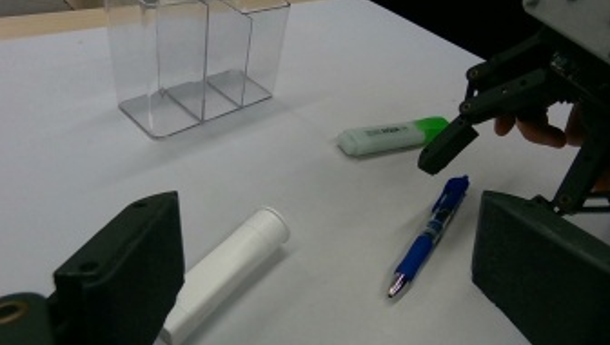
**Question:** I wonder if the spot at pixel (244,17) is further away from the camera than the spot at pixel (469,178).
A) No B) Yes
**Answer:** A) No

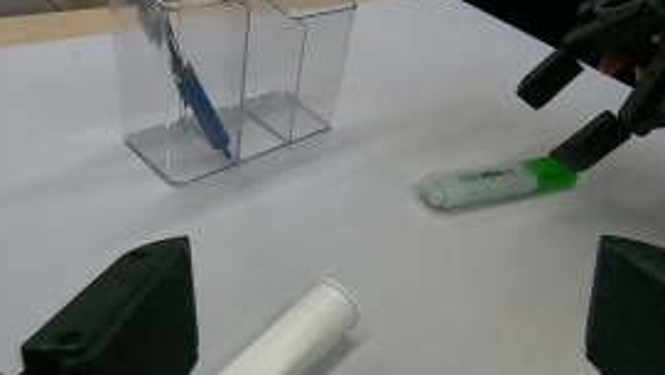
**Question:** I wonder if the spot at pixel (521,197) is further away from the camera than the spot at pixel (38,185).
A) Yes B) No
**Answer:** A) Yes

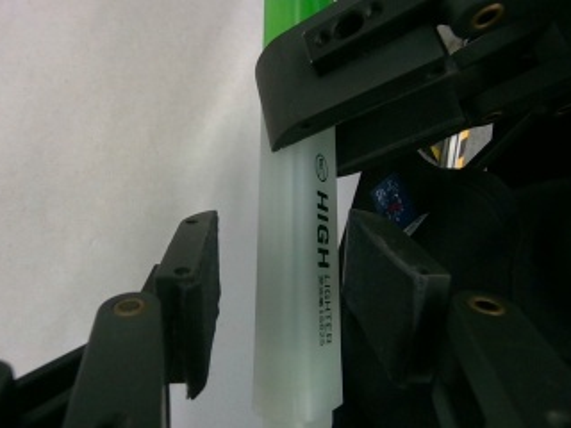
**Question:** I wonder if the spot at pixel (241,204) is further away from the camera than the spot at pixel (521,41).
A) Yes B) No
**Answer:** A) Yes

